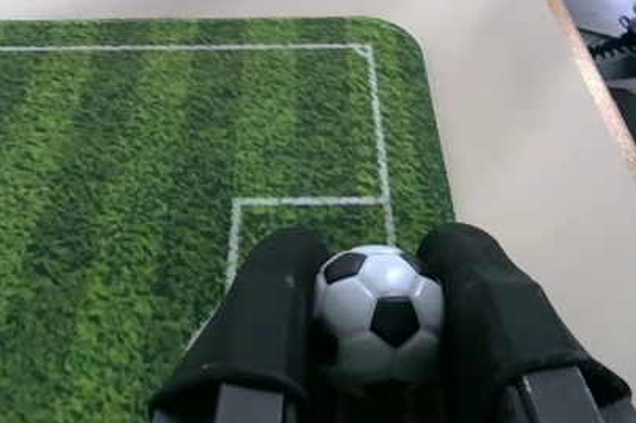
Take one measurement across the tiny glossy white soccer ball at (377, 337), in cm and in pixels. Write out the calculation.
Physical size ~ 2.0 cm
Edges: (377, 247), (377, 395)
Size in pixels = 395 - 247 = 148 px
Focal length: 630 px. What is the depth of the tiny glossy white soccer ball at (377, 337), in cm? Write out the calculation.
Depth = focal length * physical size / size in pixels = 630 * 2.0 / 148 = 8.5 cm
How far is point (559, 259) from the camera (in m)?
0.11
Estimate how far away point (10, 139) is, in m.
0.14
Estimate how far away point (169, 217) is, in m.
0.12
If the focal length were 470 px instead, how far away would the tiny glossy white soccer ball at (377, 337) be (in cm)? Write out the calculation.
Depth = focal length * physical size / size in pixels = 470 * 2.0 / 148 = 6.4 cm
